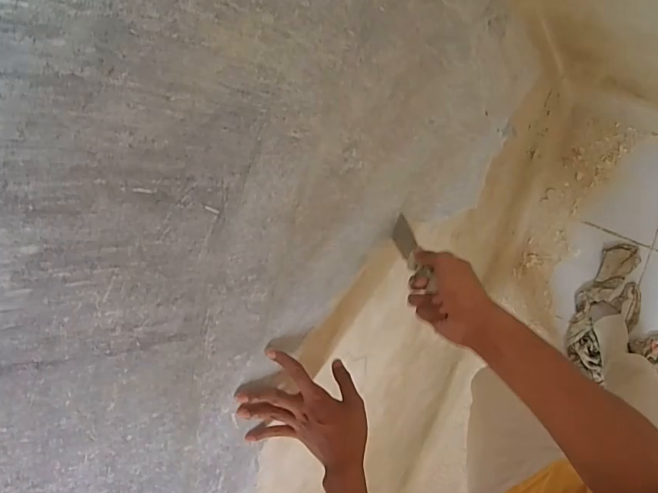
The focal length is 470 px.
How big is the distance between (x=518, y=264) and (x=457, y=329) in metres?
1.004

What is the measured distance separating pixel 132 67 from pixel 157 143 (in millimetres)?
58

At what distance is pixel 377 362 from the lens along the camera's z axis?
0.764 meters

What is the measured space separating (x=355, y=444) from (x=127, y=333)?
0.296m

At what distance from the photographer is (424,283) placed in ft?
1.713

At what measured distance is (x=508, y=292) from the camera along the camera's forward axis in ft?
4.465

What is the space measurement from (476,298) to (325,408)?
21.6 cm

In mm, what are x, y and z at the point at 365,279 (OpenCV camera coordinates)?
(49, 44, 629)

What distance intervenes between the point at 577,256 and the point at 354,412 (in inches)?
41.37

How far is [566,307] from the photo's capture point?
1279mm

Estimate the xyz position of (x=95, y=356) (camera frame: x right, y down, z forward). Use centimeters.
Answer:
(-17.5, 7.4, 31.2)

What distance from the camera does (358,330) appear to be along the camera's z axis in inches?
26.36

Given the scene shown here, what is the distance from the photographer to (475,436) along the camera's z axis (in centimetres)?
73.9

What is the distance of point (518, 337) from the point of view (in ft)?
1.361

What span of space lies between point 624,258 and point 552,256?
23.0 cm

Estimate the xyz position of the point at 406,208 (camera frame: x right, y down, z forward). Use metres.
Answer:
(0.106, -0.053, 0.648)

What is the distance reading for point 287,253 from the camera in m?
0.469

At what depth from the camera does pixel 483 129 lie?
0.781 metres
